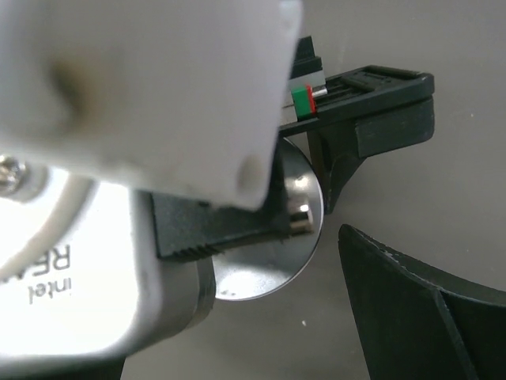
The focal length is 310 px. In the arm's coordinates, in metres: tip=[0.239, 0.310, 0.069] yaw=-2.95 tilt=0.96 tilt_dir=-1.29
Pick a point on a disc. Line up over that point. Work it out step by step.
Disc: at (269, 269)
Where the gripper would land: (257, 229)
Error right in the picture: about 0.012 m
Error up in the picture: about -0.015 m
Picture right, in the arm's axes = (cos(yaw), sin(yaw)) = (cos(-2.95), sin(-2.95)) = (-0.982, -0.190)
Picture up, in the arm's axes = (-sin(yaw), cos(yaw)) = (0.190, -0.982)
Move = error right * picture right + error up * picture up = 0.012 * (-0.982, -0.190) + (-0.015) * (0.190, -0.982) = (-0.015, 0.012) m
Goal = tip + move = (0.239, 0.310) + (-0.015, 0.012) = (0.224, 0.322) m
Distance to move = sqrt((-0.015)^2 + 0.012^2) = 0.019 m
Already lined up (within 0.02 m)? 0.019 < 0.02, so yes
